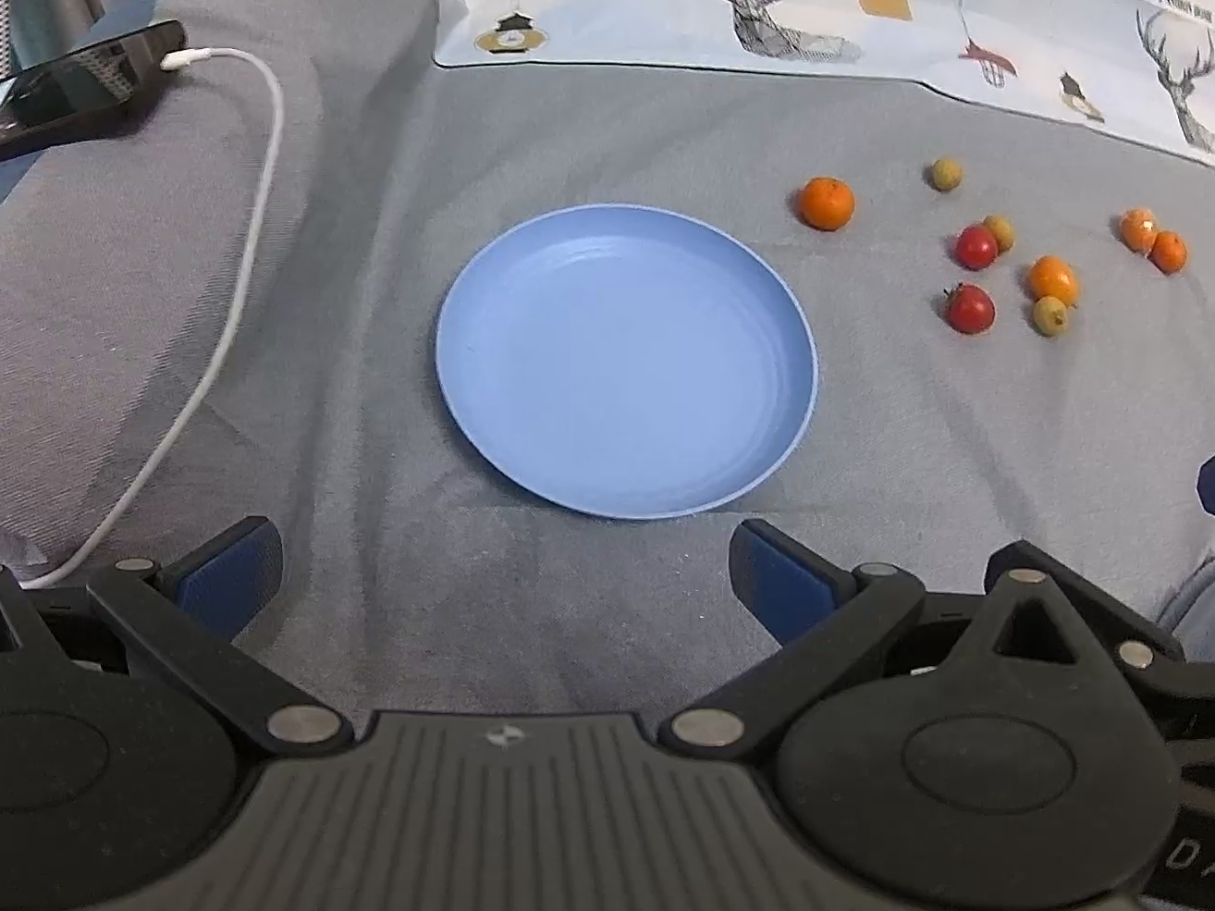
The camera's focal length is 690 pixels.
After rotating the image 360 degrees, does the phone appear to the left of the orange at (x=825, y=203)? Answer: yes
Suppose the phone and the orange at (x=825, y=203) swapped positions. From the camera's view, which side of the orange at (x=825, y=203) would the phone sit on, right or left? Answer: right
At a constant speed, which of the orange at (x=825, y=203) or the phone would the camera reach sooner if heading straight for it? Answer: the phone
Where would the grey cloth at (x=364, y=259) land, bottom or top, once the image is given a quarter-turn counterclockwise? Answer: bottom
